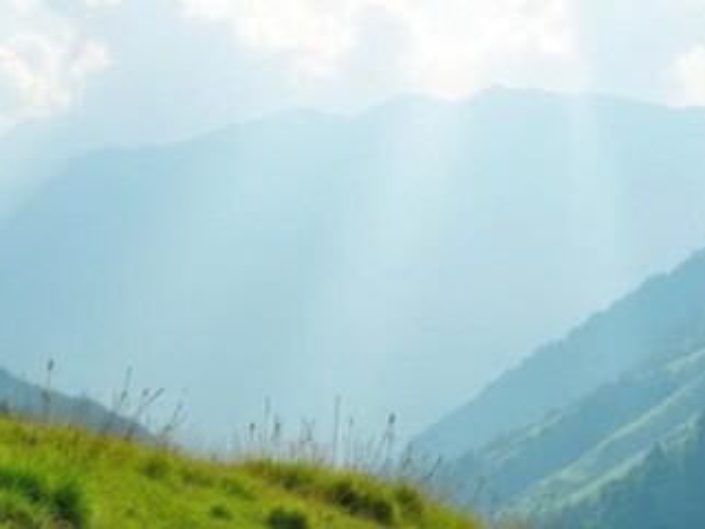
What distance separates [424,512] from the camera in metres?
14.6

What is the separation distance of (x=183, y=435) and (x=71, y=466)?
5517 millimetres

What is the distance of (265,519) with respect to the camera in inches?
497

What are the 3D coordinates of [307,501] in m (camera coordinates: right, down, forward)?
(-0.45, 2.33, 13.79)

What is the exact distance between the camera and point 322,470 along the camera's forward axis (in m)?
14.7

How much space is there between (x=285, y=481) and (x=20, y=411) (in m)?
2.93

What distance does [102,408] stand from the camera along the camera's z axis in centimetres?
1589

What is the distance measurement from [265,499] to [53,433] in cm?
208

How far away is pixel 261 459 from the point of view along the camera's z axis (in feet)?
49.0

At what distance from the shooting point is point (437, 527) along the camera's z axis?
14.3 m

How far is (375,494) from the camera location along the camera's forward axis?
14.5 meters

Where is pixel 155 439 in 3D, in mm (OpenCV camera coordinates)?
(-2099, 1857, 14928)

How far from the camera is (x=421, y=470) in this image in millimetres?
17108

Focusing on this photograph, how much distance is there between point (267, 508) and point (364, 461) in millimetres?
3105

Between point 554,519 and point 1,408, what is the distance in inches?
244

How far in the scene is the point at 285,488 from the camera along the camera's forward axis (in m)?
14.2

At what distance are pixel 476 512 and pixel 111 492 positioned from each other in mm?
5755

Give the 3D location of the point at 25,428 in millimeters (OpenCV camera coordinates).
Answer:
(-2973, 1487, 12796)
